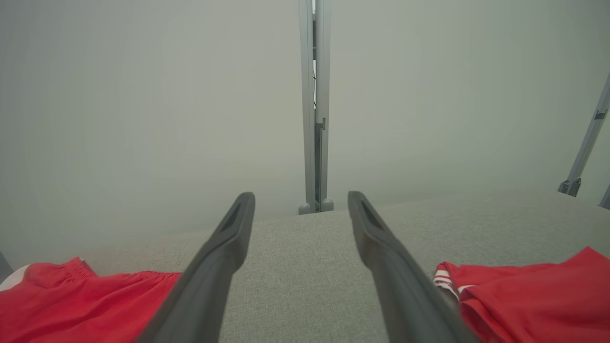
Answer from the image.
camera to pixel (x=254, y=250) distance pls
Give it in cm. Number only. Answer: 35.1
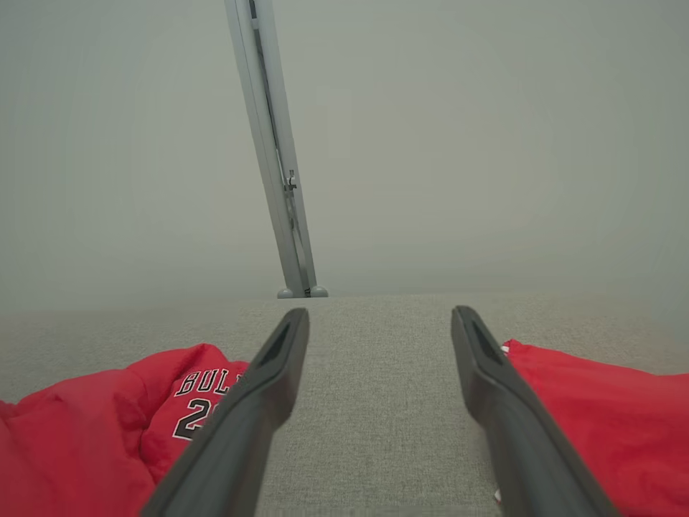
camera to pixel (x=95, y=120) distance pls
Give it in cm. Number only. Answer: 74.4
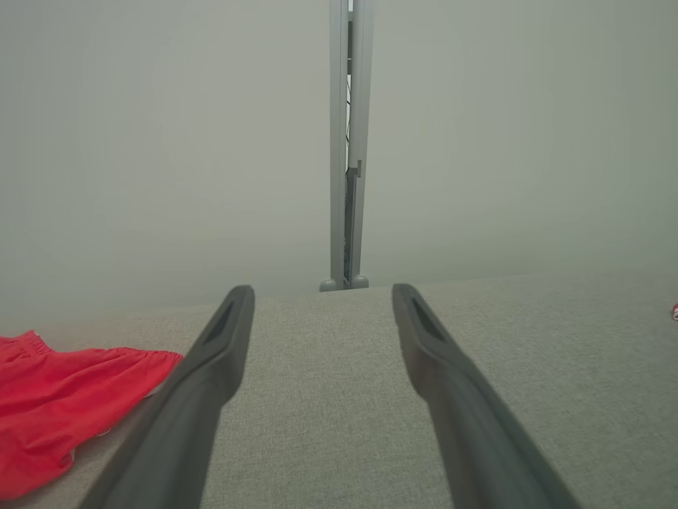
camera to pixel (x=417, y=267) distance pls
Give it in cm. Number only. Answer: 83.1
